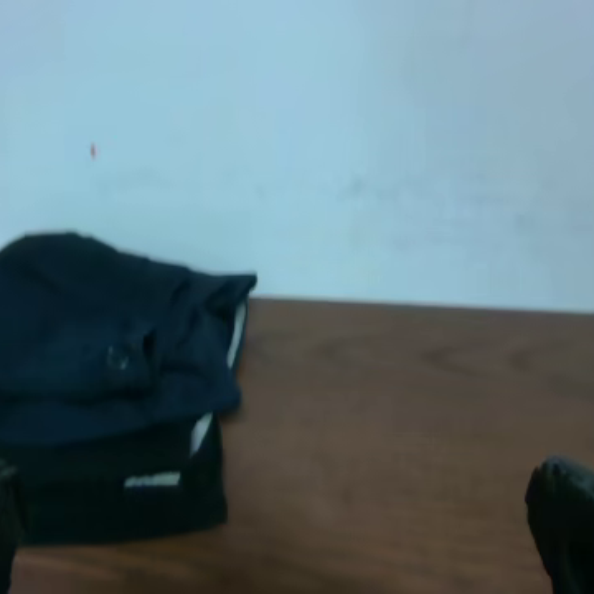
[request] What's the depth of the navy cloth near (75, 355) in this frame?
[reply] Maybe 39.6cm.
[request] Sideways adjustment for the navy cloth near (75, 355)?
[reply] Something like 15.2cm to the left.
